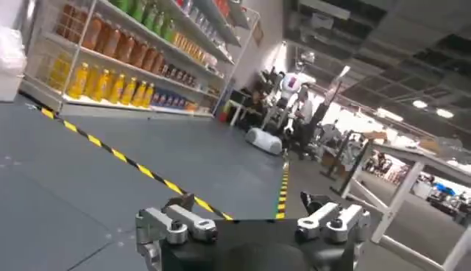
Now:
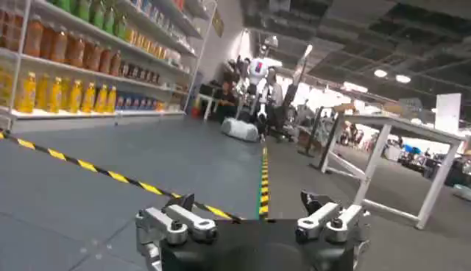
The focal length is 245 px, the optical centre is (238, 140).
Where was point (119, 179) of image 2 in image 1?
[146, 173]
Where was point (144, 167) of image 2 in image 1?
[169, 165]
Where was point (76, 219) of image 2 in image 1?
[104, 205]
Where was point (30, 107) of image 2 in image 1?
[79, 94]
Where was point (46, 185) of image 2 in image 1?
[83, 168]
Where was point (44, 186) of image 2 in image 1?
[81, 169]
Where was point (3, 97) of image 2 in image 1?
[58, 82]
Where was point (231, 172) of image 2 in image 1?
[250, 183]
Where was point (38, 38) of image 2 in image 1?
[96, 33]
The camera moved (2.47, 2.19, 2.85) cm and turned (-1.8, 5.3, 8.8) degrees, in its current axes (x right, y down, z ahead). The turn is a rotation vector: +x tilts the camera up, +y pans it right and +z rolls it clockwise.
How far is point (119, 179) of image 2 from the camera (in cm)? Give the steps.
Match in image 1: (146, 173)
Lens distortion: small
Corrected for the turn = (146, 173) rotated by (1.8, -5.3, -8.8) degrees = (126, 182)
Shift in x = 126 - 119 = 7 px, too small to triangulate
Depth ≈ 131.8 cm
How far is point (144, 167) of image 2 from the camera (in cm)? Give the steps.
Match in image 1: (169, 165)
Lens distortion: small
Corrected for the turn = (169, 165) rotated by (1.8, -5.3, -8.8) degrees = (148, 170)
Shift in x = 148 - 144 = 4 px, too small to triangulate
Depth ≈ 162.8 cm
